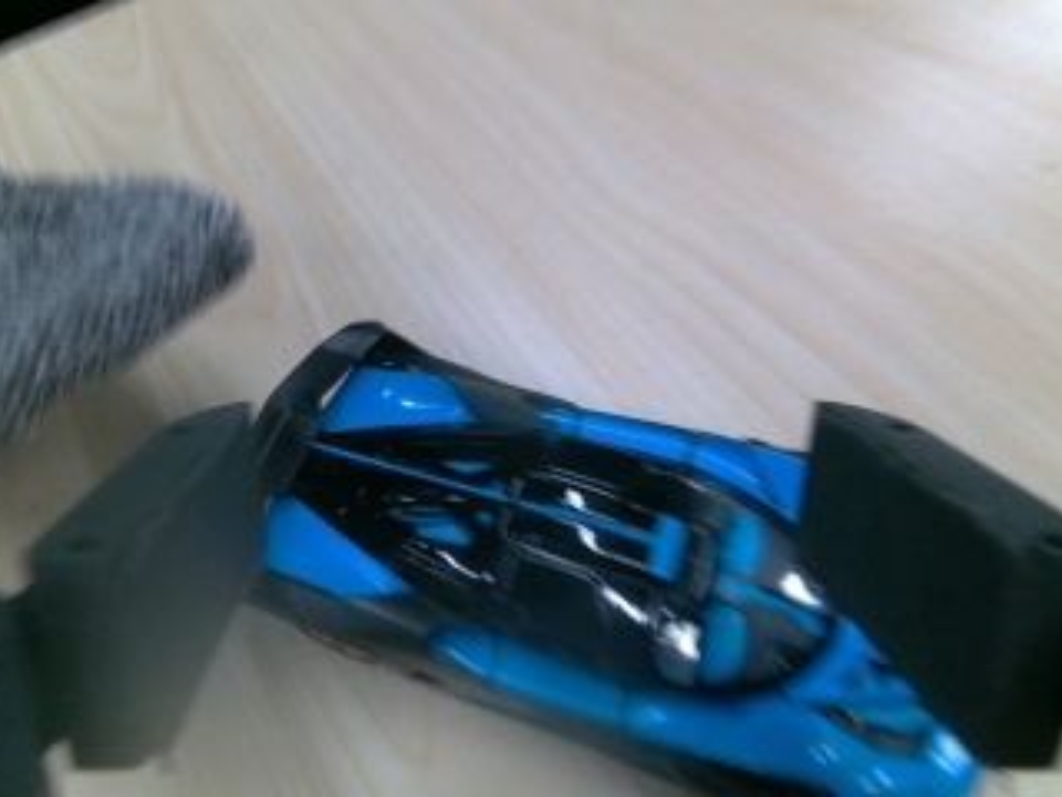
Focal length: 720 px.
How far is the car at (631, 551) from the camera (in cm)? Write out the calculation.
Actual span ≈ 6.2 cm
Endpoints: (575, 736), (670, 428)
Span in pixels = √((670 - 575)² + (736 - 428)²) = 322 px
Distance from the camera = focal length × actual span / span in pixels = 720 × 6.2 / 322 = 13.9 cm
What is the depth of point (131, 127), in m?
0.29
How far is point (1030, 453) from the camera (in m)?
0.16
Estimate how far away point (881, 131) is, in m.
0.22
